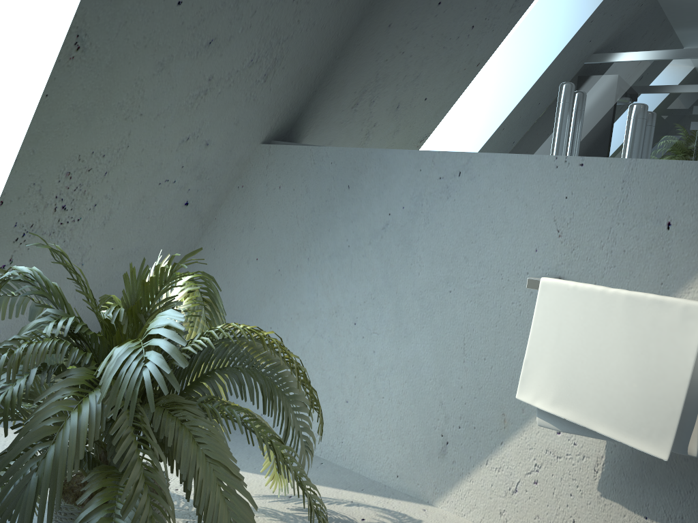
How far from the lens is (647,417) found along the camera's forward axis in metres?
1.51

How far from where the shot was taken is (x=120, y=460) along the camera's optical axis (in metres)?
1.29

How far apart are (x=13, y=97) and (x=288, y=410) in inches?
51.7

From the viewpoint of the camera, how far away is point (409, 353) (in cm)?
216

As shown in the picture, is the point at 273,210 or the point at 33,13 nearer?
the point at 33,13

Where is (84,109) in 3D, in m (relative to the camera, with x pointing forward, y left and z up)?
(1.92, 0.84, 0.48)

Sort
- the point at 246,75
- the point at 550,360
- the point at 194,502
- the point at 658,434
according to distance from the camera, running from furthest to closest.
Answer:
1. the point at 246,75
2. the point at 550,360
3. the point at 658,434
4. the point at 194,502

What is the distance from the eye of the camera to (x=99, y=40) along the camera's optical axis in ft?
5.84

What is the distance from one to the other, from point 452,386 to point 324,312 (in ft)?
1.97

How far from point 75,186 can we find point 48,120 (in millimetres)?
312

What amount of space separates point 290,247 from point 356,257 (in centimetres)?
33

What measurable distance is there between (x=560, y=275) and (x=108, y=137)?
1.55 metres

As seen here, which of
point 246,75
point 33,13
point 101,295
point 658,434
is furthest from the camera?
point 101,295

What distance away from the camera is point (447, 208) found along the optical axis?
6.74 feet

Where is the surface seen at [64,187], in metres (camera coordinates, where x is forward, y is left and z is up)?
(2.10, 0.99, 0.26)

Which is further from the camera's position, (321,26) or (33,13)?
(321,26)

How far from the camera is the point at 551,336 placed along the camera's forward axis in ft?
5.42

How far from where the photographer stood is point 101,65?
6.05 ft

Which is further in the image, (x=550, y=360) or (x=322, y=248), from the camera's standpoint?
(x=322, y=248)

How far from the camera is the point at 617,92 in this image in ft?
6.03

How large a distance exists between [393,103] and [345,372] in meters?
1.05

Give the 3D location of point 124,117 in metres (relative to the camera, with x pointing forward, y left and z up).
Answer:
(2.04, 0.76, 0.49)

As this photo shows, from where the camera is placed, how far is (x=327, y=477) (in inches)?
88.5
